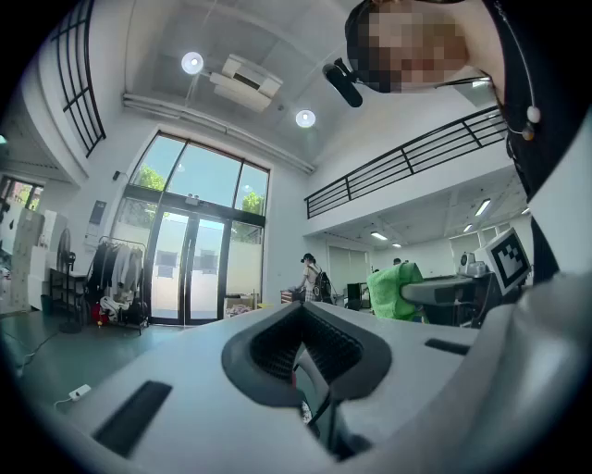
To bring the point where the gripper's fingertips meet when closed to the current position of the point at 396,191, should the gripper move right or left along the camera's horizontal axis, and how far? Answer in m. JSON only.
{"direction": "right", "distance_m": 1.863}

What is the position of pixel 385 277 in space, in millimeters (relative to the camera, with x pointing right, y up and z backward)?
(134, -66, -190)

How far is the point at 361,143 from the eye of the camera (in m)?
3.114

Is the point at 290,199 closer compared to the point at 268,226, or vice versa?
the point at 268,226

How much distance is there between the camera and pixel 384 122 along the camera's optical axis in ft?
8.506

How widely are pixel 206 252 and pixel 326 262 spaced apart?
348.0 centimetres

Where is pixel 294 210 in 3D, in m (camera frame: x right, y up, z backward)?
(-0.106, 0.719, -4.138)

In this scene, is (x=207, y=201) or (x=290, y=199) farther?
(x=290, y=199)

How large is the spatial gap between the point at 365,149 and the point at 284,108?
2509 mm

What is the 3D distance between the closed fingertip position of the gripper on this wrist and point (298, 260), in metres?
3.775

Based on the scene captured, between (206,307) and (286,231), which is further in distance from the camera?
(286,231)

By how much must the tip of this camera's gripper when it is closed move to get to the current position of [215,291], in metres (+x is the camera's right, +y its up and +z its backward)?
(-1.776, -1.155, -2.490)

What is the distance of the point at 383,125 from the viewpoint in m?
2.617

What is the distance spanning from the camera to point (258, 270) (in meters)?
3.322

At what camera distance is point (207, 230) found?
278.4cm

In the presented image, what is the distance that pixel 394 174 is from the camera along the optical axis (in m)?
2.412

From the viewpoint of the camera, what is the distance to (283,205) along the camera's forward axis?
392.2cm

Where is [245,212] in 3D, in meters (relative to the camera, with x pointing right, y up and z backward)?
(-1.341, 0.564, -3.415)

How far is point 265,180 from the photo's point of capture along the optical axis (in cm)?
409.1

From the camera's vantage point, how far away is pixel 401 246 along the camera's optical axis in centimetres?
591.0

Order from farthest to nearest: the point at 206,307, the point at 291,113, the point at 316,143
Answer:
the point at 316,143, the point at 291,113, the point at 206,307

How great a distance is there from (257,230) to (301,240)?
4.163 ft

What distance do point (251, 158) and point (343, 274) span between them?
5145 mm

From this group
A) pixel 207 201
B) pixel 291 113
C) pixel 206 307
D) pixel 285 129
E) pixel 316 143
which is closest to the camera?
pixel 206 307

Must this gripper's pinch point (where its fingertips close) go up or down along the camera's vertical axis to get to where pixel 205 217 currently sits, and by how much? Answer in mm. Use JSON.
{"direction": "up", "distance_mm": 447}

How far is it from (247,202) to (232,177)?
0.808 meters

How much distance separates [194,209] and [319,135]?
423.4cm
